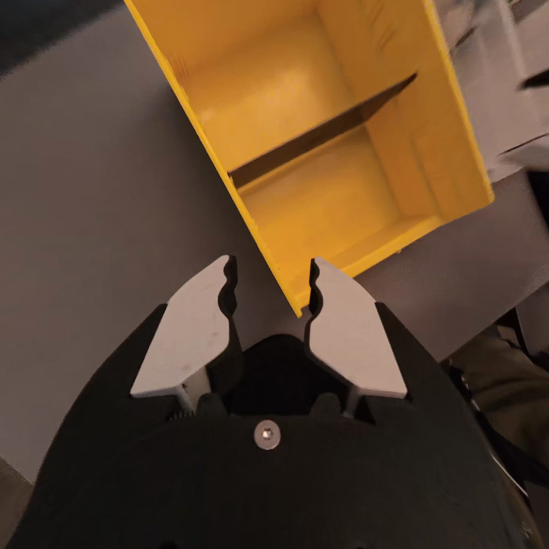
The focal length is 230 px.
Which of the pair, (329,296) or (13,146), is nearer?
(329,296)

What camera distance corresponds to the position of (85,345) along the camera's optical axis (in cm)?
27.0

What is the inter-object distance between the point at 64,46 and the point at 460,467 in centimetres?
41.2

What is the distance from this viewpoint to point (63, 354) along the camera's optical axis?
26.7 centimetres

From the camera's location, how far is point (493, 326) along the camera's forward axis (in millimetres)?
511

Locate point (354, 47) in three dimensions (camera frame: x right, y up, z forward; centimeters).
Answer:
(8.6, 24.6, 24.9)

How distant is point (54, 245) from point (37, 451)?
0.25 meters

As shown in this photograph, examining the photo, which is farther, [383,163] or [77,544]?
[383,163]

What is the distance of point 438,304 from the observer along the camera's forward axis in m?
0.34

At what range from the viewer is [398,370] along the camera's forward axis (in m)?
0.07

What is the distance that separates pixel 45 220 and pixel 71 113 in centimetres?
11.5

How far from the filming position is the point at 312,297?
104 millimetres

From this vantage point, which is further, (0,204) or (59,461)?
(0,204)

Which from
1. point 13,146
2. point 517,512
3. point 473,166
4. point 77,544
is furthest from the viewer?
point 517,512

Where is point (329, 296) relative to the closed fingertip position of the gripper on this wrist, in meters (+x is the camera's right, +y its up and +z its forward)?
(0.023, -0.018, -0.049)

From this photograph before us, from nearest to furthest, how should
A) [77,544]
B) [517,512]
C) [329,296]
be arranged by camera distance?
1. [77,544]
2. [329,296]
3. [517,512]

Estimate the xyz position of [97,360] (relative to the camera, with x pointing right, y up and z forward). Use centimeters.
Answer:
(-21.0, -10.3, 27.4)

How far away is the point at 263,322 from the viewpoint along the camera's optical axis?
0.30m

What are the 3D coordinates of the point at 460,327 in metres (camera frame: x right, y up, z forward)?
(0.281, -0.081, 0.348)

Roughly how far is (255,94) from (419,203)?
0.764 ft

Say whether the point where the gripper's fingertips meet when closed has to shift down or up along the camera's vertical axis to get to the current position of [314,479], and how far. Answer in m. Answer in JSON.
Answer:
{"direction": "down", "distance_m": 0.048}

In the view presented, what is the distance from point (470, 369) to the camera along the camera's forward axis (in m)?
0.39

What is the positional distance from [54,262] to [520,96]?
0.50 meters

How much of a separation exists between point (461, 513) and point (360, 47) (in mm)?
352

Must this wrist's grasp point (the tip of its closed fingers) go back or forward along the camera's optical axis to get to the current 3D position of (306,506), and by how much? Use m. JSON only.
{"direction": "back", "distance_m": 0.103}

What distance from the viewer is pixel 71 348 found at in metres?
0.27

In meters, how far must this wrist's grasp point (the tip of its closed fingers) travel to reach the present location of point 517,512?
0.43
